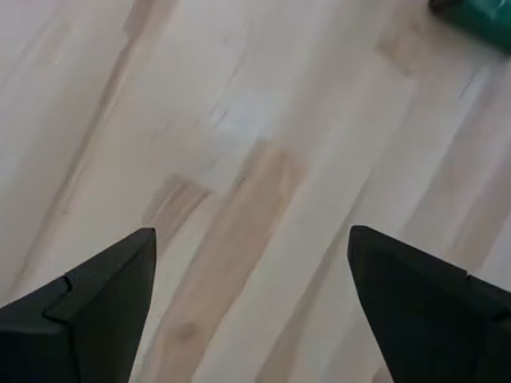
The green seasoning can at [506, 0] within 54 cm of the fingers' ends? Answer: Yes
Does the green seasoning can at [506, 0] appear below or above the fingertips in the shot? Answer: Above
